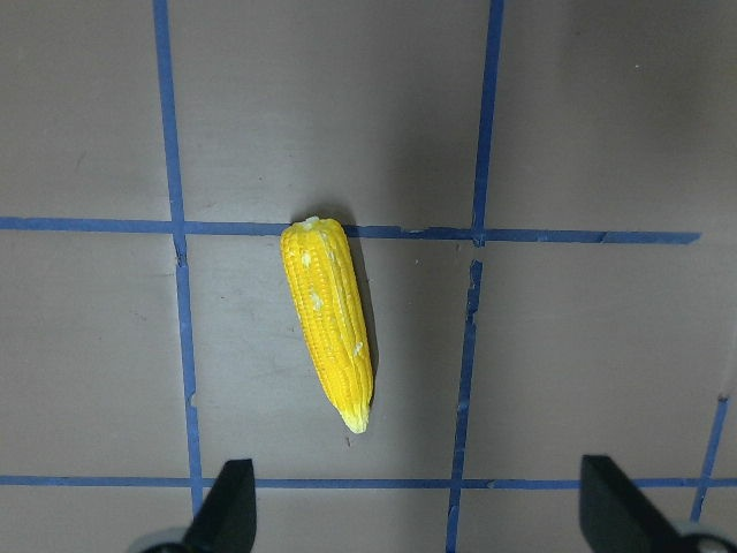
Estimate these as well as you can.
In the real scene, the point at (319, 386) and the point at (400, 379) are separated by 7cm, point to point.
As the crow flies, the point at (682, 69) to the point at (162, 32) is 38cm.
The direct distance between the point at (19, 48) and the point at (162, 37) works out to 10cm.
The image puts the point at (162, 32) at a depth of 37cm.
